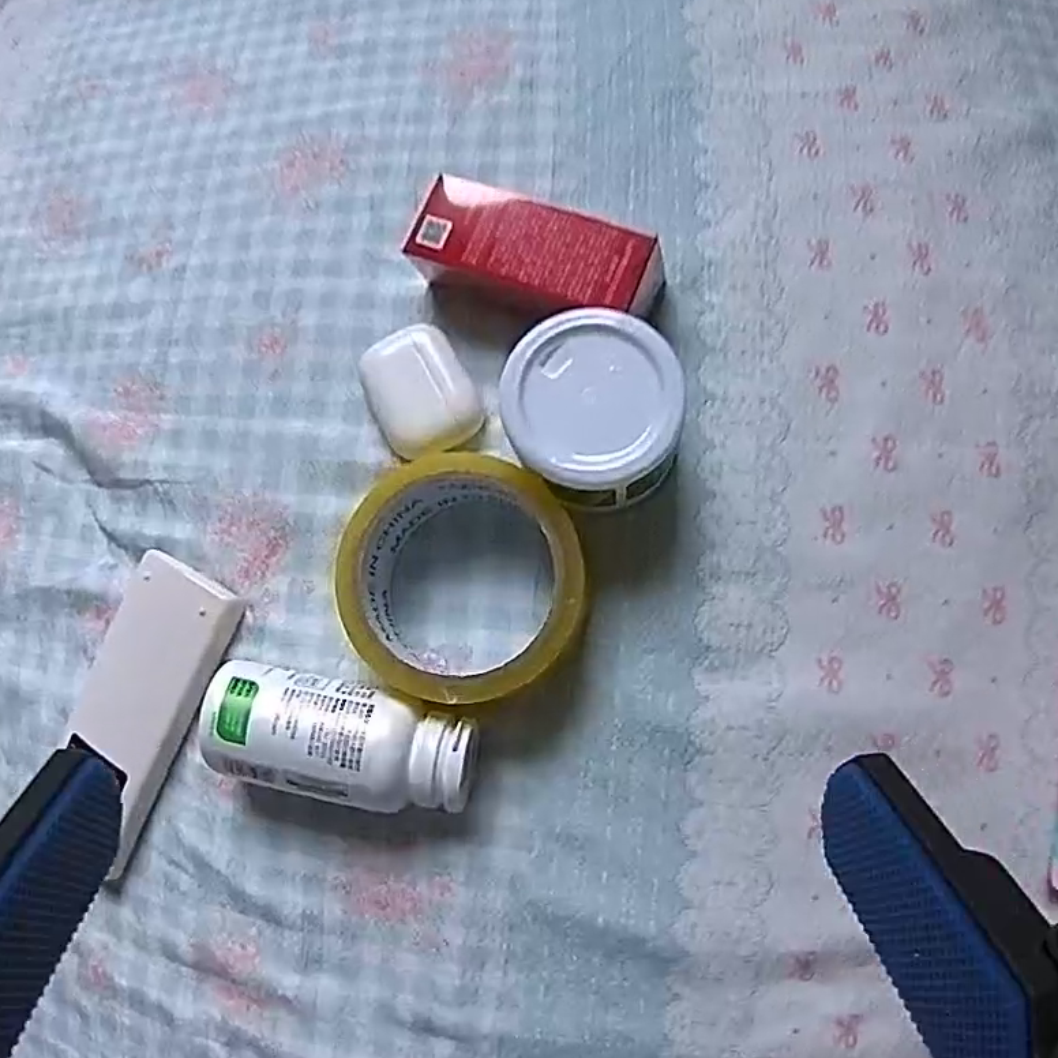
Operator: How much is the width of the white bottle? In centimeters, please.
Robot: Around 4.6 cm
Operator: The white bottle is how far from the camera? In centimeters, please.
Robot: Around 30.2 cm
Operator: Camera distance of the cardboard box near <513, 247>? In centimeters, please.
Robot: Around 33.2 cm
